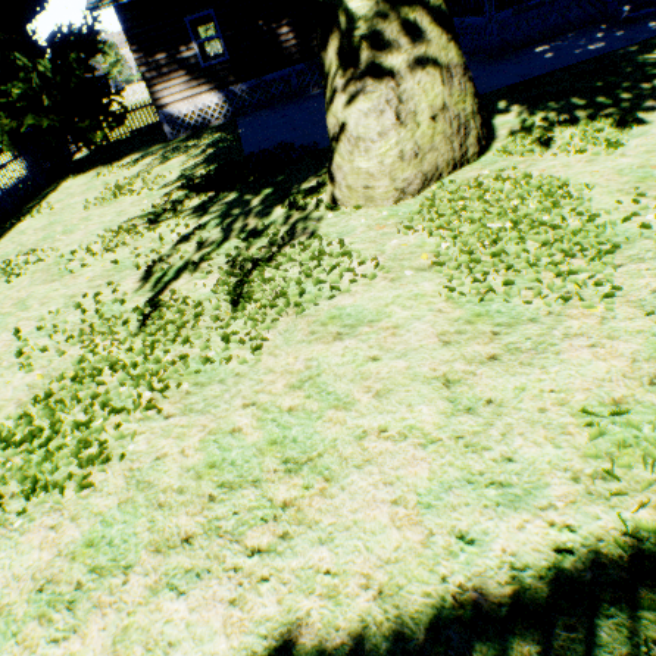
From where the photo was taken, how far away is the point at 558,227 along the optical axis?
478 centimetres

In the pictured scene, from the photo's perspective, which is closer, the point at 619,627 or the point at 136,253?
the point at 619,627

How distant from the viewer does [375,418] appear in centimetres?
343

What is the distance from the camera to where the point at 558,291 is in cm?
404

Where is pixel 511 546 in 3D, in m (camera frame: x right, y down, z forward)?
(0.91, 1.08, 2.54)

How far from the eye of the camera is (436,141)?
6383mm

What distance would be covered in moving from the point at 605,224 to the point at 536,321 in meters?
1.63

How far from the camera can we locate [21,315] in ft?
21.7

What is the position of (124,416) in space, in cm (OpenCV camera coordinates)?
(-176, 75, 404)

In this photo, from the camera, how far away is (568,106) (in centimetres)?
781

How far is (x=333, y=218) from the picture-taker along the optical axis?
6548 millimetres

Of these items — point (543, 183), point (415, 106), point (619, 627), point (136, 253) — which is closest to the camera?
point (619, 627)

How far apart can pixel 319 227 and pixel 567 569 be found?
4904 mm

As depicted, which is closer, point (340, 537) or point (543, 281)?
point (340, 537)

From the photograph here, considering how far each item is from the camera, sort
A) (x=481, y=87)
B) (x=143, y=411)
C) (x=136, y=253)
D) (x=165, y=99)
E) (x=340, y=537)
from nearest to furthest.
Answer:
(x=340, y=537) → (x=143, y=411) → (x=136, y=253) → (x=481, y=87) → (x=165, y=99)

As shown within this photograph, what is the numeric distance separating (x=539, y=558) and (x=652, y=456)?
865mm

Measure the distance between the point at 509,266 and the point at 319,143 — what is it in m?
7.07

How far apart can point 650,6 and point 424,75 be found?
461 inches

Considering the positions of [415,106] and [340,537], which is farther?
[415,106]

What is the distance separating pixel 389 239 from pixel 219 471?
338 centimetres

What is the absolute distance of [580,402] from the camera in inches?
123

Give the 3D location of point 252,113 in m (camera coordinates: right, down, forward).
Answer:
(-2.80, -7.90, 16.46)

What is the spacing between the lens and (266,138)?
1216 centimetres
